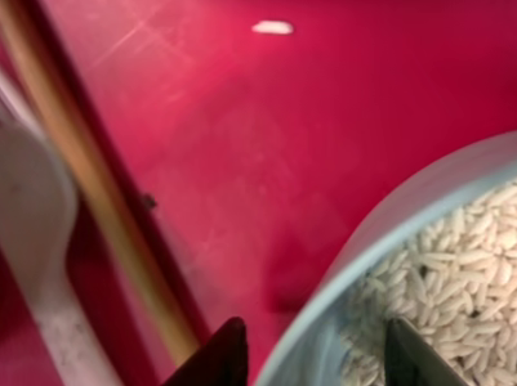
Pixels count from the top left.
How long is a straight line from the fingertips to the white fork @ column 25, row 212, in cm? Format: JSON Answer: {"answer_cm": 7.6}
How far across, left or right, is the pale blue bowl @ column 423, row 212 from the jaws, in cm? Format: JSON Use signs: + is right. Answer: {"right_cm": 2.1}
